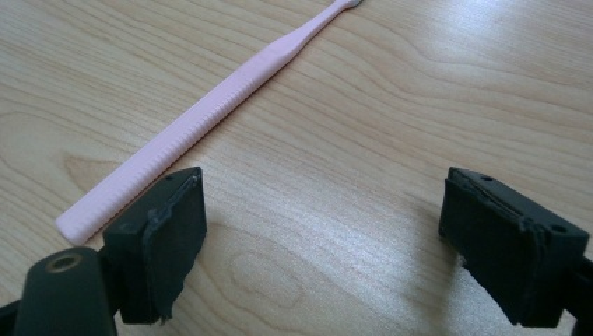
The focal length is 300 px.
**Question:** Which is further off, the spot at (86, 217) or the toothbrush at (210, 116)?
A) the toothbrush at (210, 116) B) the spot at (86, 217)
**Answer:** A) the toothbrush at (210, 116)

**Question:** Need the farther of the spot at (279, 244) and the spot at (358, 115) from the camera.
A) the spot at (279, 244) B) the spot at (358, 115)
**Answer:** B) the spot at (358, 115)

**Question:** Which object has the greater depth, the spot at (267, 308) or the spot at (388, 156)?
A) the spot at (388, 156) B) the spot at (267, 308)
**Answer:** A) the spot at (388, 156)

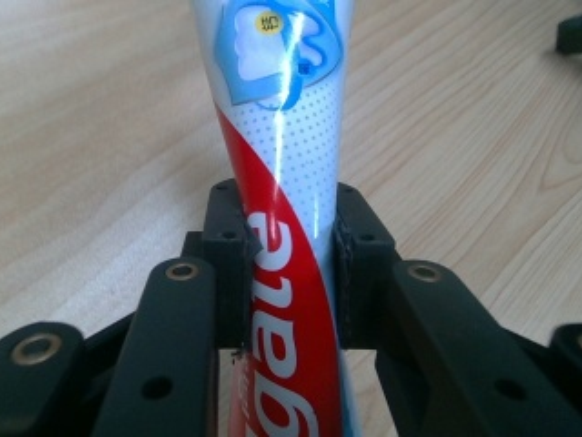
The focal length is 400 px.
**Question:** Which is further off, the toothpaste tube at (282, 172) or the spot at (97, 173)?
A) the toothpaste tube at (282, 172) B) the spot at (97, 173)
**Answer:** B) the spot at (97, 173)

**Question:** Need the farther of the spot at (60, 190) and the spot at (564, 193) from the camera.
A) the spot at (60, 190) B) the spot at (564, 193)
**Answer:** B) the spot at (564, 193)

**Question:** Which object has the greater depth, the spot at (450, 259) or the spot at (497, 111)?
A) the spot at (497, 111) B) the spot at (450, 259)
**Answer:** A) the spot at (497, 111)

